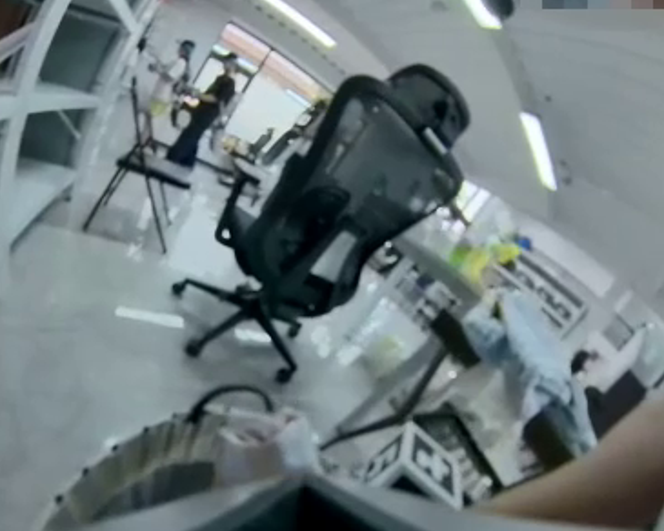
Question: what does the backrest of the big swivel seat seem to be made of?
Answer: dark mesh fabric

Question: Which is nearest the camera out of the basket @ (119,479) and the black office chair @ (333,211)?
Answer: basket

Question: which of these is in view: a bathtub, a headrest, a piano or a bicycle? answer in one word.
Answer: headrest

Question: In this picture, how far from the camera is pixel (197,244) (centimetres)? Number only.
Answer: 167.5

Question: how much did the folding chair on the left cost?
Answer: i can't tell its price from a photo.

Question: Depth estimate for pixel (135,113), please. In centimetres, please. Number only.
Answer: 102.0

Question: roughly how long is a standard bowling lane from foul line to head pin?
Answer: about 18 metres (60 feet)

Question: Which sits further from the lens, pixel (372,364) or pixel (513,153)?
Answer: pixel (513,153)

